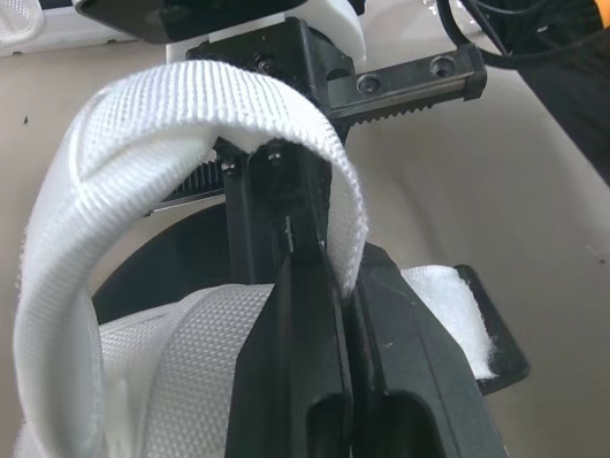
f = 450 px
What depth would a depth sensor at the camera report for the spot at 235,264? No need to be exact. -> 123 mm
Estimate depth: the spot at 439,228. No need to be exact. -> 204 mm
In this picture, how far from the camera is the spot at 253,188? No need to be exact. -> 128 mm
What's the camera depth reading for the spot at 130,395? No need to be exact. -> 86 mm
dist the spot at 388,345 to the spot at 132,335? No need to be exact. -> 60 mm
